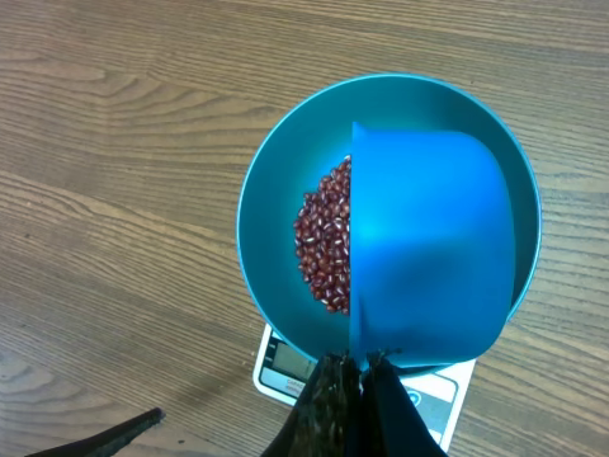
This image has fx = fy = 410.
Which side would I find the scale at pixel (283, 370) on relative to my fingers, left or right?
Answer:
left
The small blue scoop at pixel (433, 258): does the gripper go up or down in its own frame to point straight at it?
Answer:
up
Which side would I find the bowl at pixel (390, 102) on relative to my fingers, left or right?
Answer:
right
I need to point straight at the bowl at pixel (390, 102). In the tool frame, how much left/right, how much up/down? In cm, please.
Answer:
right by 1.4 centimeters; up by 3.5 centimeters
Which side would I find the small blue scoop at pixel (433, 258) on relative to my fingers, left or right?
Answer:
right
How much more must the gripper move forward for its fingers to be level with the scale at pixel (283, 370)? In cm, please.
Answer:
around 16.5 centimeters
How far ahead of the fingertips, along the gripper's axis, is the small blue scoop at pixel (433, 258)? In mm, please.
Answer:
around 16 millimeters
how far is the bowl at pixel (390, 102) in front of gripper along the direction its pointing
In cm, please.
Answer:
around 19.0 centimeters
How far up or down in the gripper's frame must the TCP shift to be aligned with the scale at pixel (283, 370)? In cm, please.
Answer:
down by 15.6 centimeters
